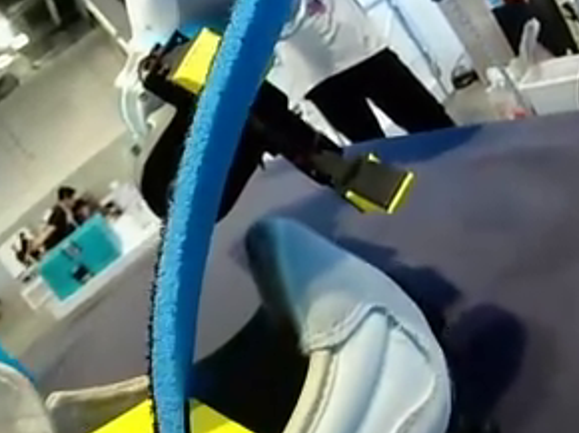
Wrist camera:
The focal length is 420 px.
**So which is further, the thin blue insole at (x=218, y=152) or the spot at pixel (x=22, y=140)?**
The spot at pixel (x=22, y=140)

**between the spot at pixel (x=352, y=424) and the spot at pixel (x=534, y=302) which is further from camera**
The spot at pixel (x=534, y=302)

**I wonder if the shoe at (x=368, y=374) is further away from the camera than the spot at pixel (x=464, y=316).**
No

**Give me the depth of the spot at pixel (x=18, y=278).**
543.0 centimetres

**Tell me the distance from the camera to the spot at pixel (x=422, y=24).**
296.9 centimetres

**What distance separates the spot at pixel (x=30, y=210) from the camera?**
561.4 centimetres

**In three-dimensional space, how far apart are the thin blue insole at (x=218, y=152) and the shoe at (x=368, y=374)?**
7.0 centimetres

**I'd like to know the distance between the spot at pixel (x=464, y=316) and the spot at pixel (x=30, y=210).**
673.9 centimetres

